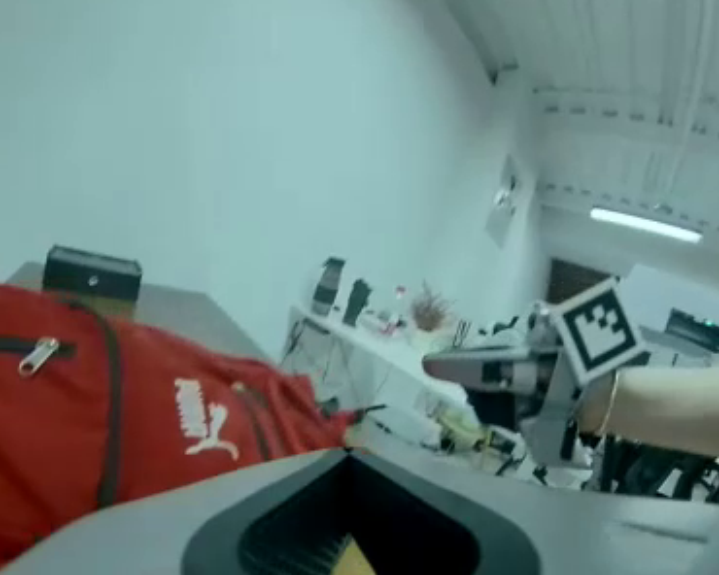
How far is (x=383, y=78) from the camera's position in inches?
48.82

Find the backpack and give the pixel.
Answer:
(41, 422)

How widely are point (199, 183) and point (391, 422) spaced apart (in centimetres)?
159.5

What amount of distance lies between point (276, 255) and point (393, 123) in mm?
879

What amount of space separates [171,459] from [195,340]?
18.40 inches

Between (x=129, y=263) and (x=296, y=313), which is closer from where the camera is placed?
(x=129, y=263)

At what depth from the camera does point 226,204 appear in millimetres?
928

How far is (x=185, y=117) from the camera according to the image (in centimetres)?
75.0

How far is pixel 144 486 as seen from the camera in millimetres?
140

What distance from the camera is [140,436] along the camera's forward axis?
0.167 meters

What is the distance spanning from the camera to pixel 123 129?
636mm

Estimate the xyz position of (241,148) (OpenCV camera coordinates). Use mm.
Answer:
(-389, -479, 907)

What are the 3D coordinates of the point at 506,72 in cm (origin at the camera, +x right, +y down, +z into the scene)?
(116.0, -168.2, 193.5)

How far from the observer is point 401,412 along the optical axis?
1.738 metres

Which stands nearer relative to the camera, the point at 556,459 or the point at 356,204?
the point at 556,459

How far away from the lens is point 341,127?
1164 mm

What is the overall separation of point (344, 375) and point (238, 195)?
3.286 feet

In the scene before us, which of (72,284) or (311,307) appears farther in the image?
(311,307)
